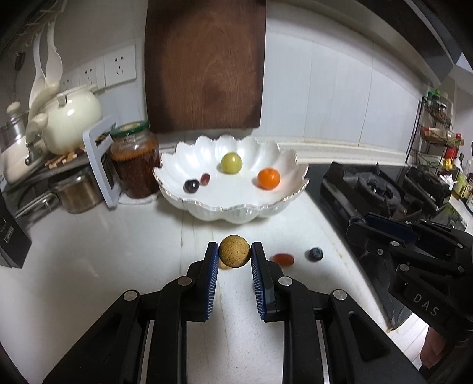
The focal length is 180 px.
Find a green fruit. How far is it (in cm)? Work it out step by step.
Location: (230, 163)
Edge pixels: (220, 163), (242, 163)
Apparent size = 242 - 220 = 22 px
Physical size ~ 4.7 cm
Depth = focal length * physical size / apparent size = 180 * 4.7 / 22 = 38.5 cm
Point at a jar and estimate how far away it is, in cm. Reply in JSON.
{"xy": [133, 149], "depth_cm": 27.8}
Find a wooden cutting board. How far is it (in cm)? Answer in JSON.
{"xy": [204, 48], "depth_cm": 28.2}
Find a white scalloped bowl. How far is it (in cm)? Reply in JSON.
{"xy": [233, 199], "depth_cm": 33.6}
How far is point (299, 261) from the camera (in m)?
0.238
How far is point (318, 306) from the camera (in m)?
0.064
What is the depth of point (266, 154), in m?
0.420
